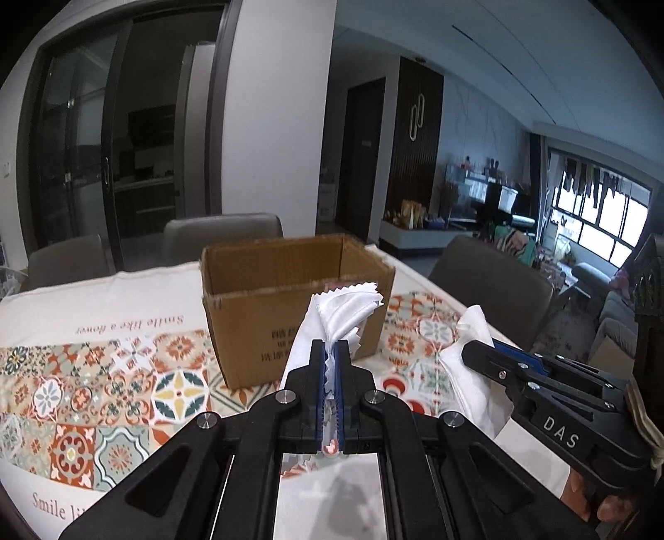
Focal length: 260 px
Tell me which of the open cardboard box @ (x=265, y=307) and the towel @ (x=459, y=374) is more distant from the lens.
The more distant is the open cardboard box.

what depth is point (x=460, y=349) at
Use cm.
Close to 16.0 cm.

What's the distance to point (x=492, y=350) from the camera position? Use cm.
It's about 13.1 cm away.

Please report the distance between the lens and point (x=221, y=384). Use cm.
About 30.7 cm.

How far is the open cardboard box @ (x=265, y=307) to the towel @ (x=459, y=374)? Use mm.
Best guess: 192 mm.

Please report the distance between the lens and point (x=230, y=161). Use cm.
Estimated at 120.2 cm.

